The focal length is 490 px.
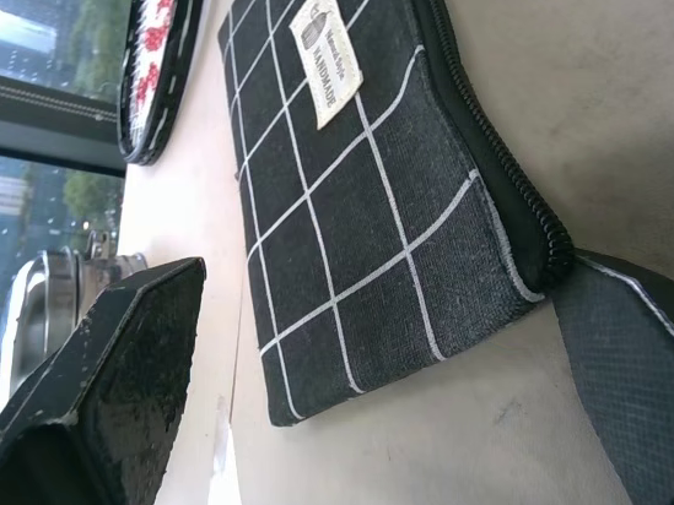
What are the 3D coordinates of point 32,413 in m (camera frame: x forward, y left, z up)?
(0.055, 0.035, -0.019)

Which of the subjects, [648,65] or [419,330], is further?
[419,330]

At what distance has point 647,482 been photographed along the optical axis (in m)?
0.07

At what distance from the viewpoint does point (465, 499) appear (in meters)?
0.11

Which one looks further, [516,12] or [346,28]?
[346,28]

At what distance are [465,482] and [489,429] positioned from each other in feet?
0.05

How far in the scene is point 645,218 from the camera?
0.284ft

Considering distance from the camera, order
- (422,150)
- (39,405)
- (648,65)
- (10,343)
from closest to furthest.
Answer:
1. (39,405)
2. (648,65)
3. (422,150)
4. (10,343)

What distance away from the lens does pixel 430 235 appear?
0.11 metres

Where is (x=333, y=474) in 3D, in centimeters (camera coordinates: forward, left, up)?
(14.8, 0.1, -6.8)

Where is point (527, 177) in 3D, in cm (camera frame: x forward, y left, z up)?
(10.5, -4.1, 1.6)

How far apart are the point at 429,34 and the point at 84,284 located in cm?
33.4

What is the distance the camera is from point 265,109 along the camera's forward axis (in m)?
0.20

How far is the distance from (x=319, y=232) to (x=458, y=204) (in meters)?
0.06

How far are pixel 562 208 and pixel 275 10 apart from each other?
155 millimetres

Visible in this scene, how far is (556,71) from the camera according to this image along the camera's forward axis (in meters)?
0.10

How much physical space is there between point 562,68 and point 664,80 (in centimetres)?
2.1

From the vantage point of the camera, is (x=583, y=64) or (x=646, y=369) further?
(x=583, y=64)

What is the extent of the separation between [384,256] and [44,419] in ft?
0.28

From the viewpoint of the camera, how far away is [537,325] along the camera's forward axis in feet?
0.32

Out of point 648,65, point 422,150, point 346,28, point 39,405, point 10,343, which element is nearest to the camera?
point 39,405

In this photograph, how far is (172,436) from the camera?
82mm

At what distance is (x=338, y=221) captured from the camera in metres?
0.14
